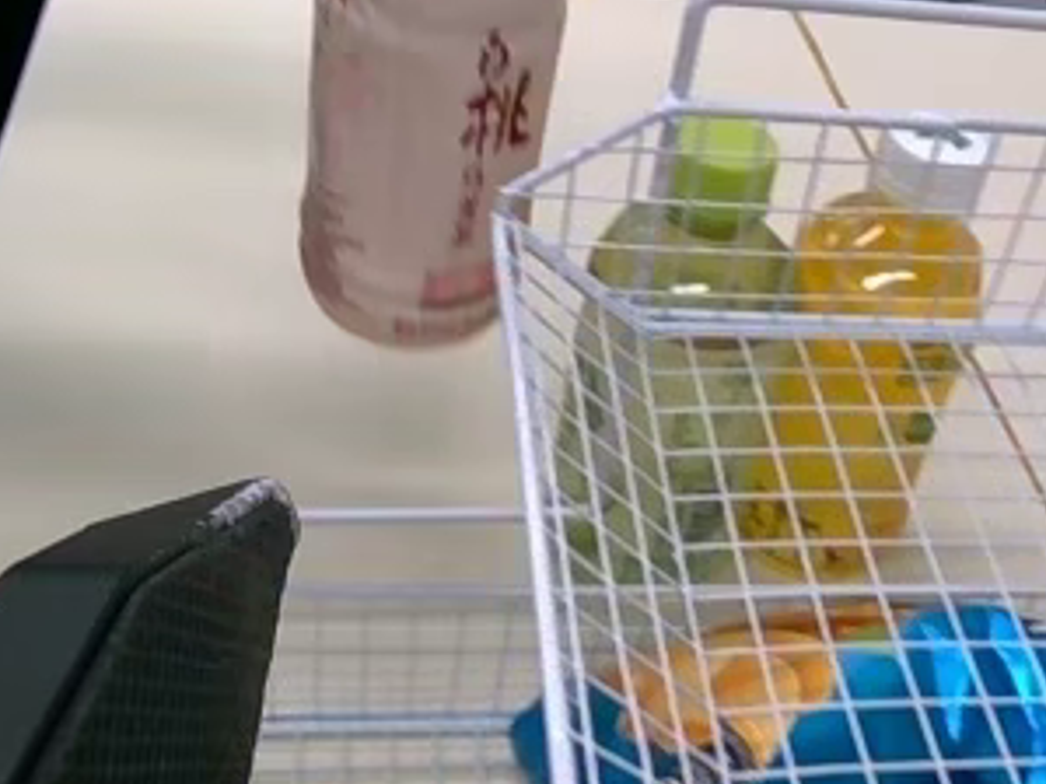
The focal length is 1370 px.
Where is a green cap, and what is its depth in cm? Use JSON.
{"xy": [718, 169], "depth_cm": 34.0}
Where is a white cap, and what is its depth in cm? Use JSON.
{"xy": [928, 169], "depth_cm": 35.7}
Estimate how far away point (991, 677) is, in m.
0.293
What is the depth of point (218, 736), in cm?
8.5
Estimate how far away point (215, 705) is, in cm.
8.4
